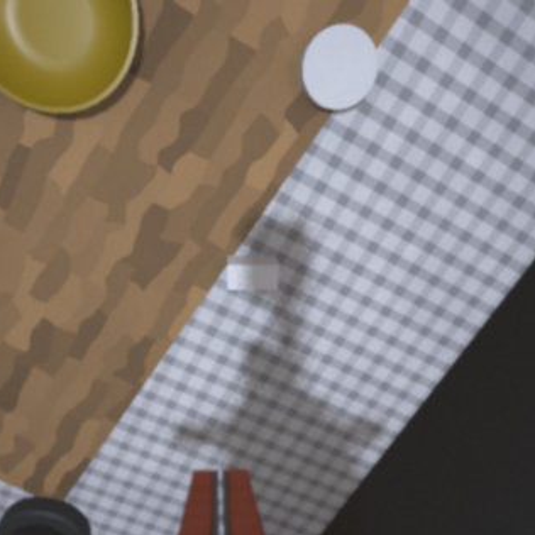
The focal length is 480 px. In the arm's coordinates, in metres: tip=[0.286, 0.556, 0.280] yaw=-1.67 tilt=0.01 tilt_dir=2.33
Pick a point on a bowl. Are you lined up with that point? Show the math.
Bowl: pixel (49, 48)
Where the gripper would land: (220, 231)
Offset right in the image ≈ -0.109 m
Offset up in the image ≈ 0.121 m
Image right, in the arm's axes = (cos(yaw), sin(yaw)) = (cos(-1.67), sin(-1.67)) = (-0.099, -0.995)
Image up, in the arm's axes = (-sin(yaw), cos(yaw)) = (0.995, -0.099)
Move = offset right × image right + offset up × image up = -0.109 × (-0.099, -0.995) + 0.121 × (0.995, -0.099) = (0.131, 0.096) m
New position = tip + move = (0.286, 0.556) + (0.131, 0.096) = (0.417, 0.652) m
Distance to move = √(0.131² + 0.096²) = 0.162 m
Lined up (within 0.02 m)? 0.162 ≥ 0.02, so no
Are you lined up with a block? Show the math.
Block: pixel (253, 271)
Where the gripper would land: (220, 231)
Offset right in the image ≈ 0.024 m
Offset up in the image ≈ -0.025 m
Image right, in the arm's axes = (cos(yaw), sin(yaw)) = (cos(-1.67), sin(-1.67)) = (-0.099, -0.995)
Image up, in the arm's axes = (-sin(yaw), cos(yaw)) = (0.995, -0.099)
Move = offset right × image right + offset up × image up = 0.024 × (-0.099, -0.995) + (-0.025) × (0.995, -0.099) = (-0.027, -0.021) m
New position = tip + move = (0.286, 0.556) + (-0.027, -0.021) = (0.259, 0.535) m
Distance to move = √((-0.027)² + (-0.021)²) = 0.034 m
Lined up (within 0.02 m)? 0.034 ≥ 0.02, so no
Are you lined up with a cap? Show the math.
Cap: pixel (339, 66)
Where the gripper would land: (220, 231)
Offset right in the image ≈ 0.078 m
Offset up in the image ≈ 0.111 m
Image right, in the arm's axes = (cos(yaw), sin(yaw)) = (cos(-1.67), sin(-1.67)) = (-0.099, -0.995)
Image up, in the arm's axes = (-sin(yaw), cos(yaw)) = (0.995, -0.099)
Move = offset right × image right + offset up × image up = 0.078 × (-0.099, -0.995) + 0.111 × (0.995, -0.099) = (0.103, -0.089) m
New position = tip + move = (0.286, 0.556) + (0.103, -0.089) = (0.389, 0.467) m
Distance to move = √(0.103² + (-0.089)²) = 0.136 m
Lined up (within 0.02 m)? 0.136 ≥ 0.02, so no
